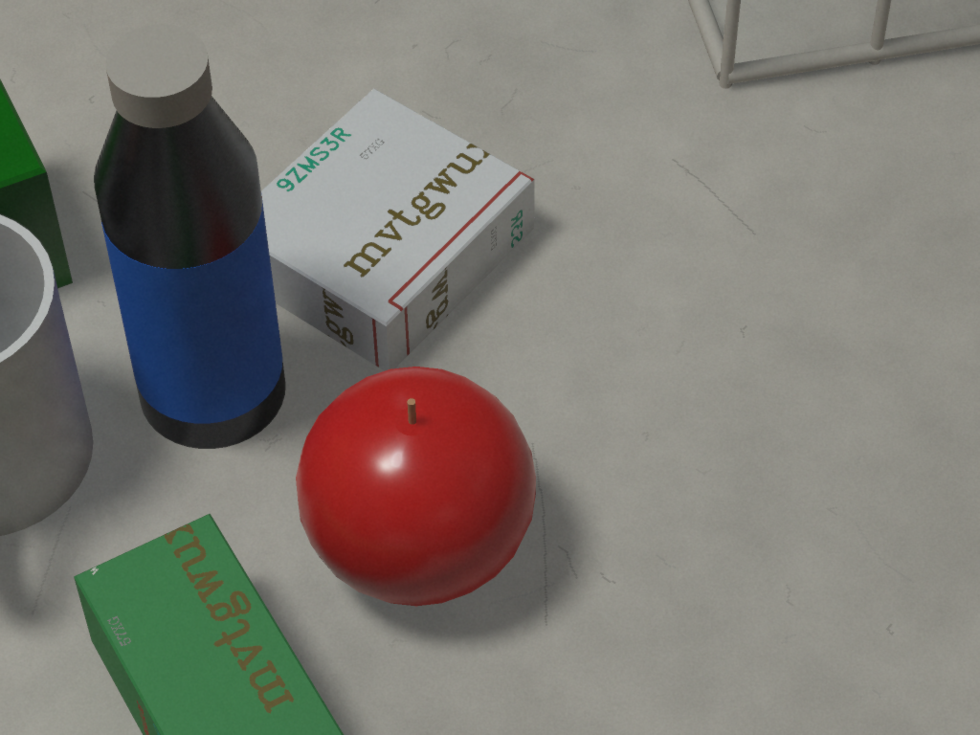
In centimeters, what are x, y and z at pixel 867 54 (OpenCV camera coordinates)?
(14.5, -12.1, 90.9)

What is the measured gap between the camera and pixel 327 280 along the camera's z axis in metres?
0.81

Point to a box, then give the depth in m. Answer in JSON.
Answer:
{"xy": [389, 227], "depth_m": 0.830}

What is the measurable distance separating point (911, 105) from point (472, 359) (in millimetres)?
206

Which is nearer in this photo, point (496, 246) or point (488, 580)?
point (488, 580)

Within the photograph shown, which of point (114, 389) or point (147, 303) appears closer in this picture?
point (147, 303)

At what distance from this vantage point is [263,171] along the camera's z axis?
885 mm

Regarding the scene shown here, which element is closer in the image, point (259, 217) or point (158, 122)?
point (158, 122)

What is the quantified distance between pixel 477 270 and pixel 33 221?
0.513 ft

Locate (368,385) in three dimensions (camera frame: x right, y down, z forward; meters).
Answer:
(-0.038, 0.006, 0.743)

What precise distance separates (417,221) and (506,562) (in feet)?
0.47

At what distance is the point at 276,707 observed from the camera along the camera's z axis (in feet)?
2.30

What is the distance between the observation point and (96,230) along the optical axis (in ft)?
2.85

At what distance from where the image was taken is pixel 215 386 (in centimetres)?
78.0

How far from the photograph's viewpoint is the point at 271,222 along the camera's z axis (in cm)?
83.2

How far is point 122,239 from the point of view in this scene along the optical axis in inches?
28.67

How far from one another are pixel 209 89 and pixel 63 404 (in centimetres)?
12.8

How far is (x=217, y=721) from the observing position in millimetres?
699
